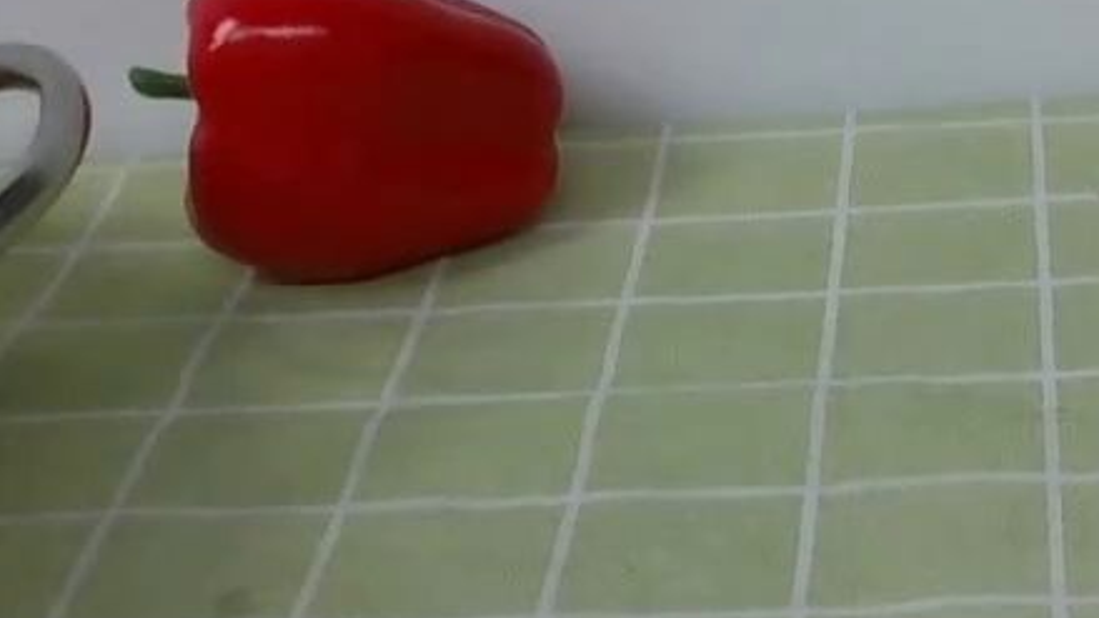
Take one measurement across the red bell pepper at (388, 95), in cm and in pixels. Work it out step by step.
True span ≈ 8.5 cm
Endpoints: (189, 156), (543, 48)
Span in pixels = √((543 − 189)² + (156 − 48)²) = 370 px
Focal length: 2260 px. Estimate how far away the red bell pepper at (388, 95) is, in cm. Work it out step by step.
Depth = focal length × true span / span in pixels = 2260 × 8.5 / 370 = 51.9 cm
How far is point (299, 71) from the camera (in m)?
0.480
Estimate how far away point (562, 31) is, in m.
0.568
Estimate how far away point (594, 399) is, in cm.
44.4
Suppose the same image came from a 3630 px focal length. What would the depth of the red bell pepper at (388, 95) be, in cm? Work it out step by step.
Depth = focal length × true span / span in pixels = 3630 × 8.5 / 370 = 83.4 cm
